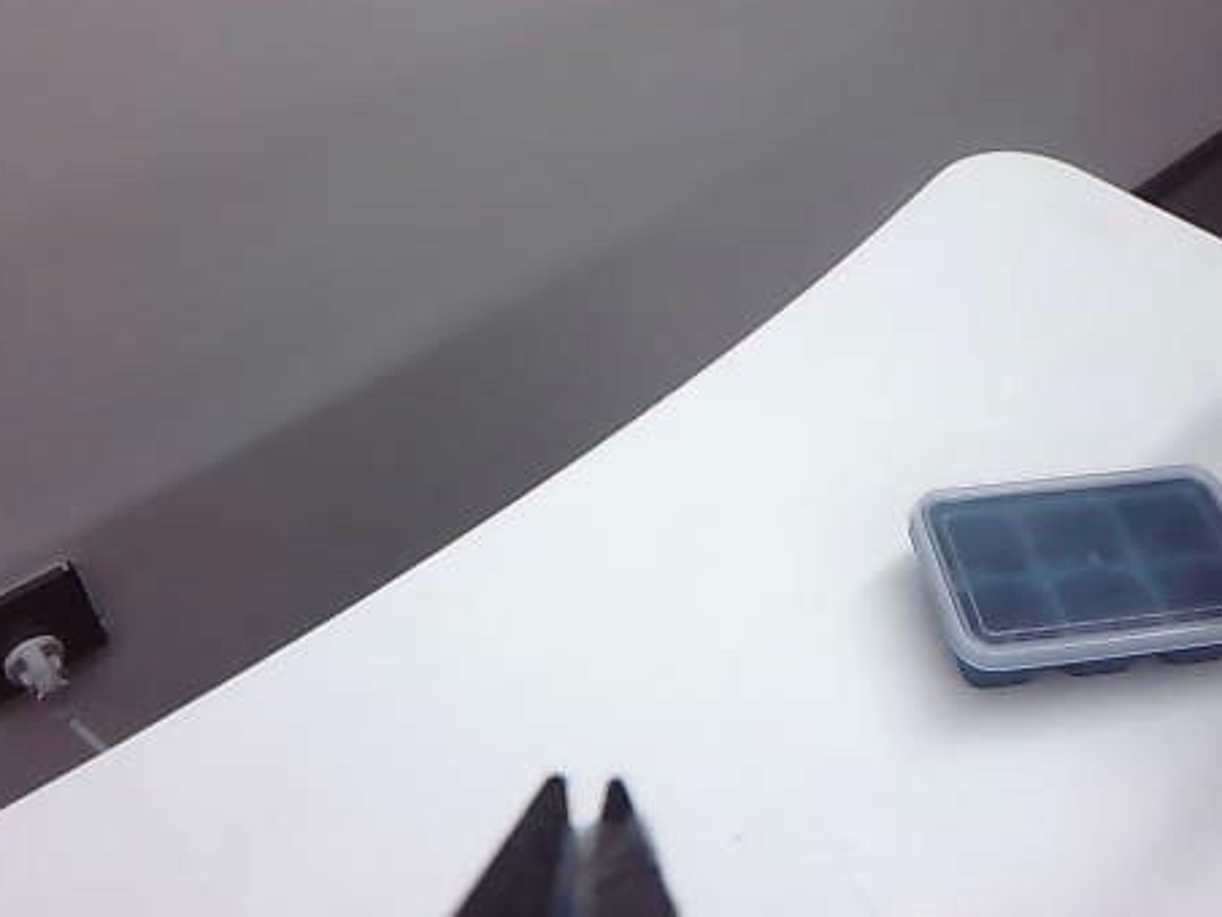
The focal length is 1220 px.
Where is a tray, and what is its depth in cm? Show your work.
Position in the image: (1096, 585)
Opposite edges: (1082, 476), (1108, 669)
Size in pixels = sqrt((1108 - 1082)^2 + (669 - 476)^2) = 195 px
Physical size ≈ 6.9 cm
Depth = focal length * physical size / size in pixels = 1220 * 6.9 / 195 = 43.2 cm
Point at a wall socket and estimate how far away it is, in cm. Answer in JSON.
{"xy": [6, 637], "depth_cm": 77.1}
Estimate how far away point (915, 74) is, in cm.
108.3
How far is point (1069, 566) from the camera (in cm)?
41.2
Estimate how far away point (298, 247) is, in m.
0.76
